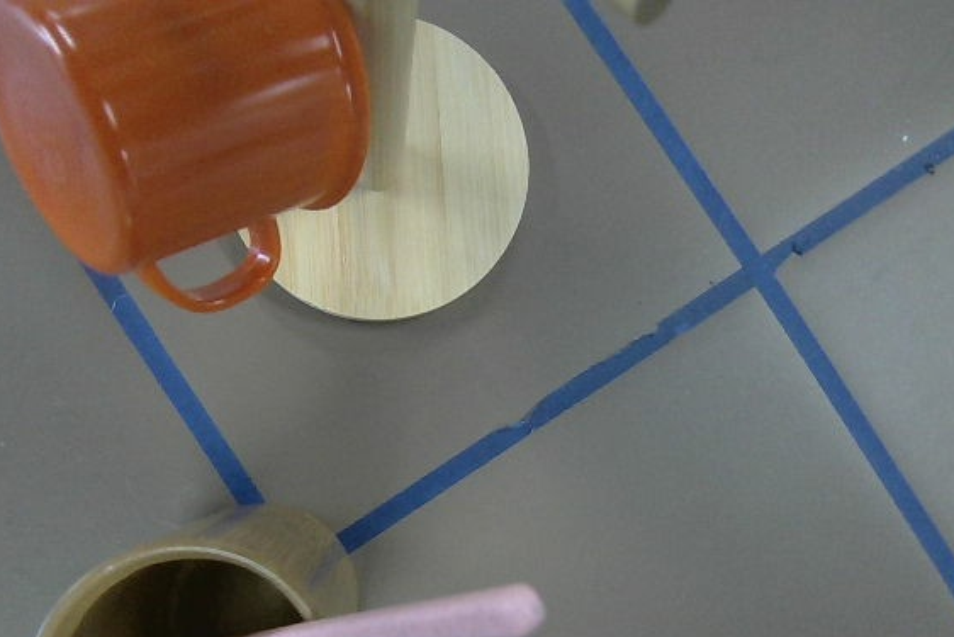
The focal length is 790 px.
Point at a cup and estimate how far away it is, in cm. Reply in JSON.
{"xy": [162, 126], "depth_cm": 16.9}
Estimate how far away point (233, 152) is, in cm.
18.1
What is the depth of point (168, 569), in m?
0.310
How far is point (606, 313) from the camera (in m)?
0.343
